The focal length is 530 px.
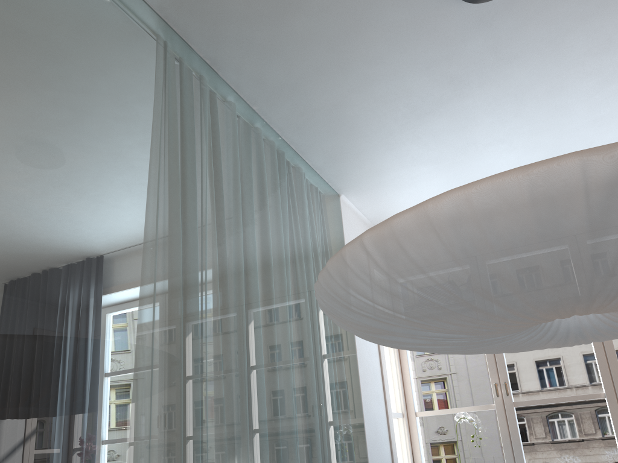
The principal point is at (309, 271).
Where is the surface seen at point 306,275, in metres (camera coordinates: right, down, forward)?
(-0.01, 0.02, 2.80)

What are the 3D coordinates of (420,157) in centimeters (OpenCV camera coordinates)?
(67, -68, 320)

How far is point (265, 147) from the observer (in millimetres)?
2650

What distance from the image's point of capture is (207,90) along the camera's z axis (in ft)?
7.36

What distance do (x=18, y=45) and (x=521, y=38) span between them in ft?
6.39

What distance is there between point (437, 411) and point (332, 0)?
2.89 meters

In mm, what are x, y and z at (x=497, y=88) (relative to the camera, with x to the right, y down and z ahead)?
(924, -899, 2614)

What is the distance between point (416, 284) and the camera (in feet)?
3.93

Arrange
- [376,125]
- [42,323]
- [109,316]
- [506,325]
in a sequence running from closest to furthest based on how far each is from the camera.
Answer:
[42,323]
[506,325]
[109,316]
[376,125]

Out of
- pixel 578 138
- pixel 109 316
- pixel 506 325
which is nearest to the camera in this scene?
pixel 506 325

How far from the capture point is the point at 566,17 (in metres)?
2.20

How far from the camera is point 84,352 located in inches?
54.0

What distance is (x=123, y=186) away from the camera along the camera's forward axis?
164 centimetres

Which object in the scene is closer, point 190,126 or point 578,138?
point 190,126

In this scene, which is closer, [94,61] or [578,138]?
[94,61]

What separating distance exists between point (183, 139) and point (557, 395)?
194ft

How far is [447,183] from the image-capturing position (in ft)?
11.6

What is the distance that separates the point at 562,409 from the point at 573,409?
943mm

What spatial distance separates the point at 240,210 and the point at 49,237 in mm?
1023

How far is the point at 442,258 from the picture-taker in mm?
1103

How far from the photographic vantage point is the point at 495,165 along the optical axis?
3.36 metres

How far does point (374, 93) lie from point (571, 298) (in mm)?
1698

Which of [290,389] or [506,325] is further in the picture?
[290,389]
